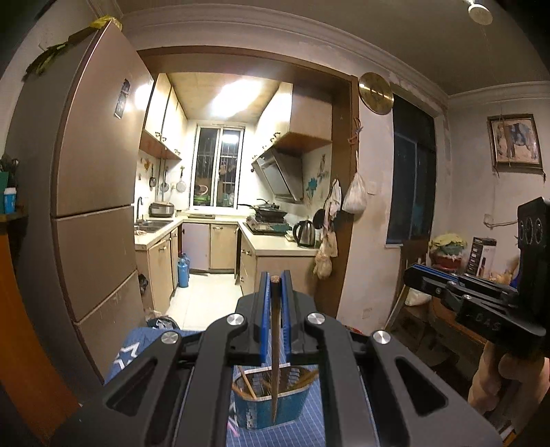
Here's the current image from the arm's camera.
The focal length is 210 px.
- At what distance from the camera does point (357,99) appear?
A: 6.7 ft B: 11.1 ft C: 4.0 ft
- C
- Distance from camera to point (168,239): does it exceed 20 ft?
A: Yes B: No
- B
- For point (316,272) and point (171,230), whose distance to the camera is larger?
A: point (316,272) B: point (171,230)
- B
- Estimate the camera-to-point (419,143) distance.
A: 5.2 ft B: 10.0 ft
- A
